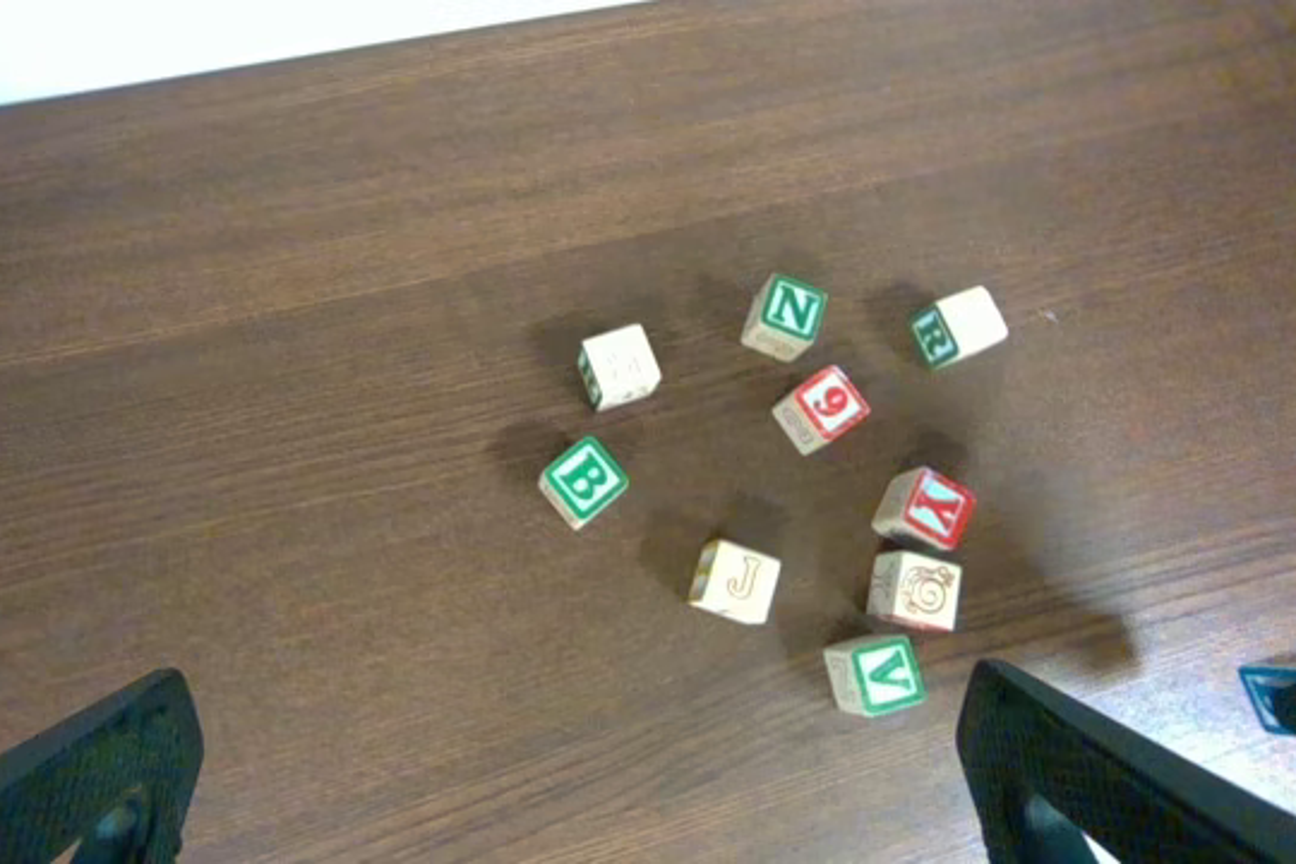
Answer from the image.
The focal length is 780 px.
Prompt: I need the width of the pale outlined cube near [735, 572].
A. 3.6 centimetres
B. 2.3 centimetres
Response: A

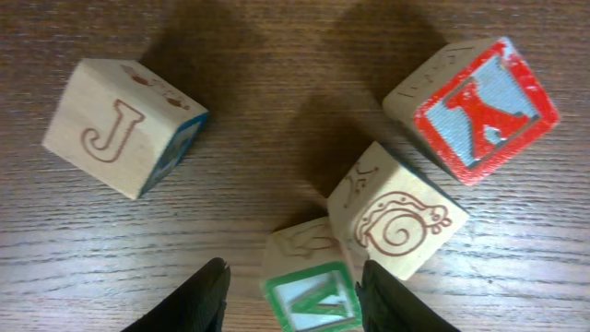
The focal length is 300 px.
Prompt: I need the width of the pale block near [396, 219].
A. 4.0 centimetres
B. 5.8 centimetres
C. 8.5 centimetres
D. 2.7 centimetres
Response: A

